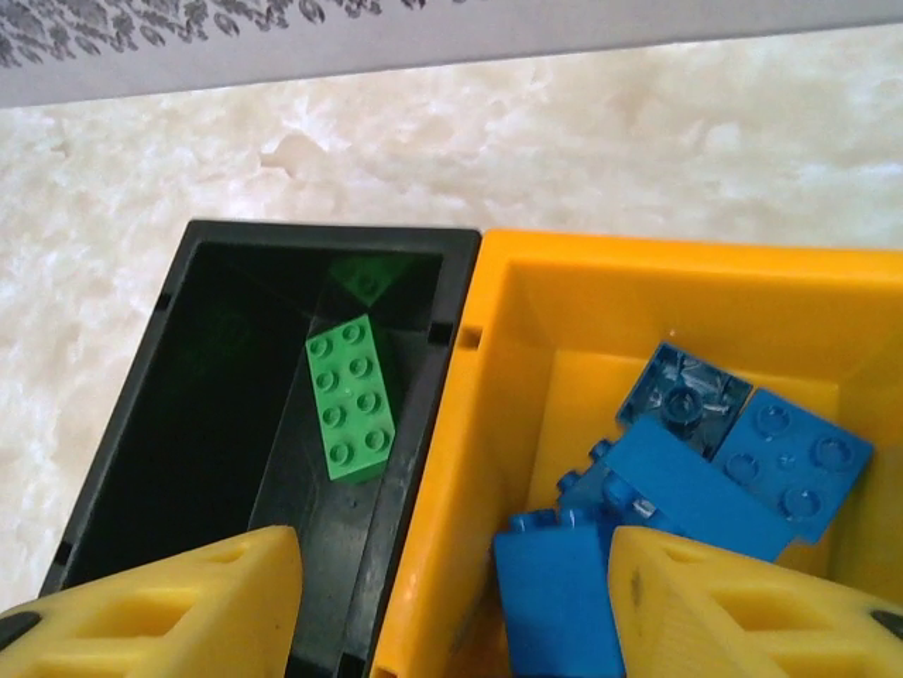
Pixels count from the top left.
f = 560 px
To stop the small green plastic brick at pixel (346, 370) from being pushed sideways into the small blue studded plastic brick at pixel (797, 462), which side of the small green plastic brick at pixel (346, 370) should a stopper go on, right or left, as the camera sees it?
right
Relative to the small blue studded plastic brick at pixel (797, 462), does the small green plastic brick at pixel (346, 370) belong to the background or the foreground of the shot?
the background
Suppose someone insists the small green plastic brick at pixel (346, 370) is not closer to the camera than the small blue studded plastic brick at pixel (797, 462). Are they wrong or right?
right
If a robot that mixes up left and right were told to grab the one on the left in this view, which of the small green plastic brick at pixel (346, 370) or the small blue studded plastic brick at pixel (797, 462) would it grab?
the small blue studded plastic brick
